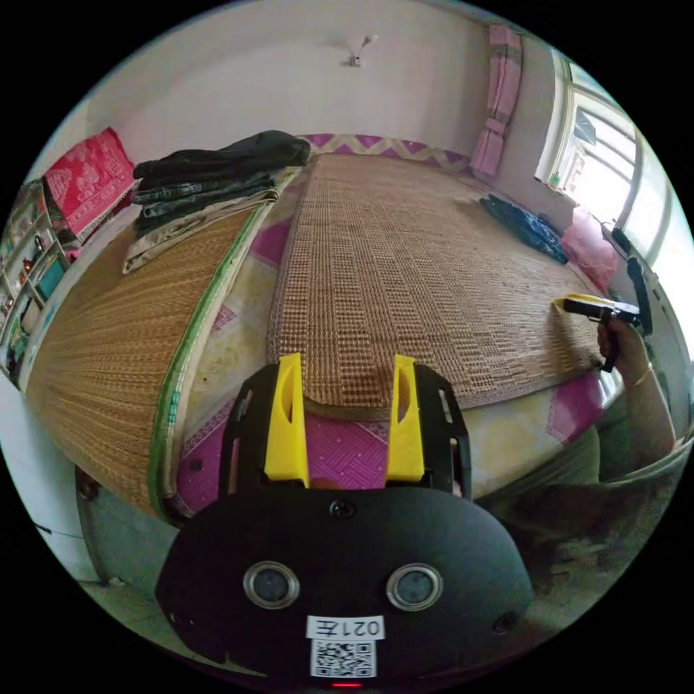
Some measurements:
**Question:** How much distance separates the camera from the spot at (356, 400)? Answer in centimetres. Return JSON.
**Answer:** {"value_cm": 19.2}

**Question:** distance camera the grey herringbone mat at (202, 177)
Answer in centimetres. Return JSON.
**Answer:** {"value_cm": null}

